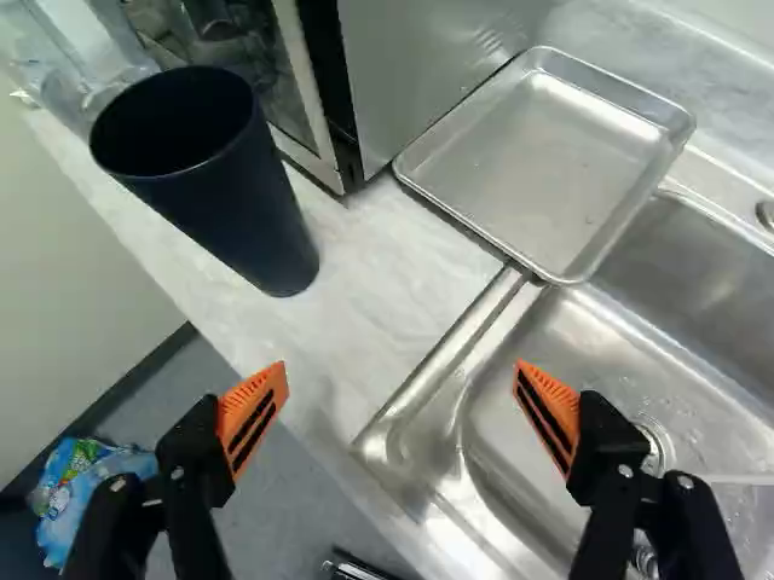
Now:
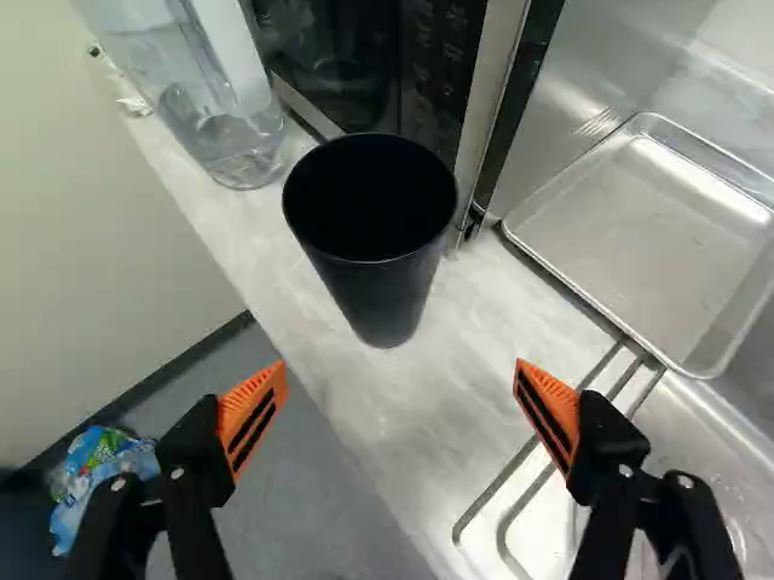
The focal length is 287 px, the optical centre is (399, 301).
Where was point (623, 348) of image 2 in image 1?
[509, 269]
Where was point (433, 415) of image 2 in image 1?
[335, 351]
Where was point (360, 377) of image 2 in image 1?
[265, 327]
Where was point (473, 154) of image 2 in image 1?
[309, 82]
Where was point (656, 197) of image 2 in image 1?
[548, 127]
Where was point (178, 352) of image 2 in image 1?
[141, 355]
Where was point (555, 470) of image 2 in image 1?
[447, 383]
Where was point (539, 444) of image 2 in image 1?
[433, 362]
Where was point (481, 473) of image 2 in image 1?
[380, 395]
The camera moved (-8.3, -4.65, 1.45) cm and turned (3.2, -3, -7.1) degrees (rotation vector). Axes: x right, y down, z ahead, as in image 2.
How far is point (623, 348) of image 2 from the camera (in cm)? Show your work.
Match in image 1: (509, 269)
Lens distortion: small
Without the rotation = (509, 269) rotated by (-3.2, 3, 7.1) degrees = (528, 300)
Shift in x = 528 - 623 = -95 px
Pixels from centre = 528 - 399 = 129 px
Depth = (focal length * move right - pixels from centre * move ahead) / shift = (287 * (-8.3) - 129 * 1.45) / (-95) = (-2382.1 - 187.05) / (-95) = -2569.15 / (-95) = 27.0 cm
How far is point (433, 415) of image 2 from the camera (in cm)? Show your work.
Match in image 1: (335, 351)
Lens distortion: small
Without the rotation = (335, 351) rotated by (-3.2, 3, 7.1) degrees = (343, 360)
Shift in x = 343 - 433 = -90 px
Pixels from centre = 343 - 399 = -56 px
Depth = (focal length * move right - pixels from centre * move ahead) / shift = (287 * (-8.3) - (-56) * 1.45) / (-90) = (-2382.1 - (-81.2)) / (-90) = -2300.9 / (-90) = 25.6 cm
